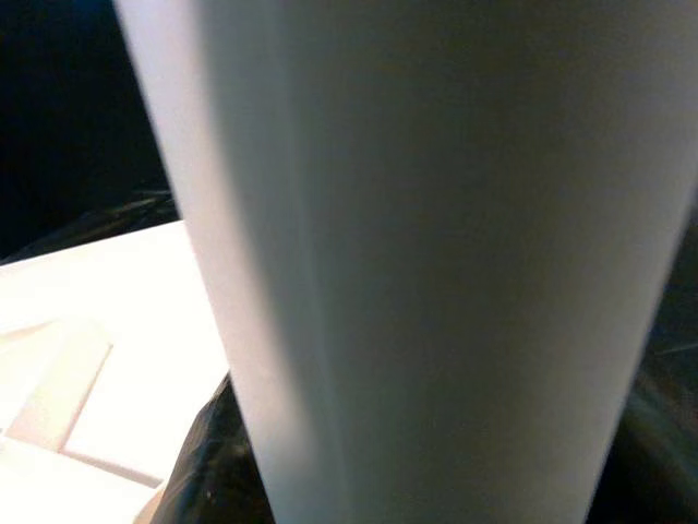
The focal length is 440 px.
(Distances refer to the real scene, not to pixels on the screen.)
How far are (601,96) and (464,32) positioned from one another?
1.2 cm

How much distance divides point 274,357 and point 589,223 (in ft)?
0.11

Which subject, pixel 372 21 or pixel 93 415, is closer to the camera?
pixel 372 21

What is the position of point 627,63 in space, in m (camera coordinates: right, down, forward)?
(0.020, -0.014, 0.031)

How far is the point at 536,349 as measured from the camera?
0.04 meters

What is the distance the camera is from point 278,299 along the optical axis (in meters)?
0.04

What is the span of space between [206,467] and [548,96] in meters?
0.06

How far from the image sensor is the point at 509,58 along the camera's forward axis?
3.0 cm

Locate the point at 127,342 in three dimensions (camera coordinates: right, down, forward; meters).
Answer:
(-0.134, 0.050, 0.262)

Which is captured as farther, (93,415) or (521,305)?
(93,415)

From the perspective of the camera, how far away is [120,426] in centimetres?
21.4

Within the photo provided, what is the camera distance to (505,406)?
1.79 inches

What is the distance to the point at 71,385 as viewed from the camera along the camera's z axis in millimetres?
238

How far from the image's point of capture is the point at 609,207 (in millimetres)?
37

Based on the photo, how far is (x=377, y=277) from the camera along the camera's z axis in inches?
1.48

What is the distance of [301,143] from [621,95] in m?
0.02

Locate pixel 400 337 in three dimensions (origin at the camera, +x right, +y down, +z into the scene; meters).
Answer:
(0.005, 0.007, 0.040)

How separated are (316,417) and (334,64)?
38mm

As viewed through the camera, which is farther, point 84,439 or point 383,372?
point 84,439

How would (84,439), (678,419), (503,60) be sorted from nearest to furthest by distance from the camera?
(503,60) < (678,419) < (84,439)

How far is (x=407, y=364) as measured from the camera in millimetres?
42

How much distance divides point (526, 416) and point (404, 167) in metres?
0.03

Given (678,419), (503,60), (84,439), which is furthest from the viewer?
(84,439)
